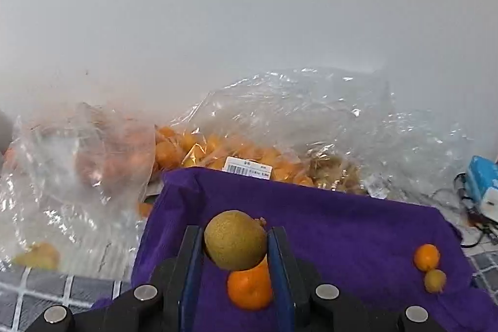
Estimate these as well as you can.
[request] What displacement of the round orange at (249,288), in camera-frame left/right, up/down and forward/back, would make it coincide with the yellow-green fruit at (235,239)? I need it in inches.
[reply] left 0.4, up 2.8, back 4.3
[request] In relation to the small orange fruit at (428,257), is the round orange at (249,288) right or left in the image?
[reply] left
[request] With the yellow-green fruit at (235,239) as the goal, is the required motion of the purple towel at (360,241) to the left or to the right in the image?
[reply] left
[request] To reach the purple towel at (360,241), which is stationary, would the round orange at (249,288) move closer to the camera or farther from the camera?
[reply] farther
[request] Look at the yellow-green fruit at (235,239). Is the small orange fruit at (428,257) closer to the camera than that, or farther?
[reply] farther
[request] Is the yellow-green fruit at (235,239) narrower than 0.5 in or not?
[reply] no
